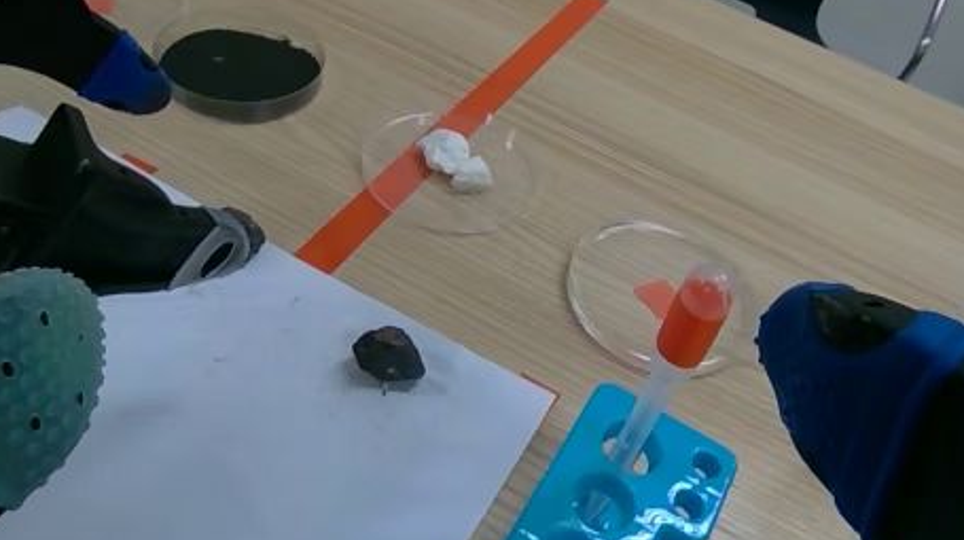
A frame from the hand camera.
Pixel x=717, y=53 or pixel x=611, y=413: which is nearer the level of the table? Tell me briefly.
It's pixel x=717, y=53.

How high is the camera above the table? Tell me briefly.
It's 290 millimetres up.

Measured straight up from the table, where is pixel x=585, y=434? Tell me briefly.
Its height is 75 millimetres.

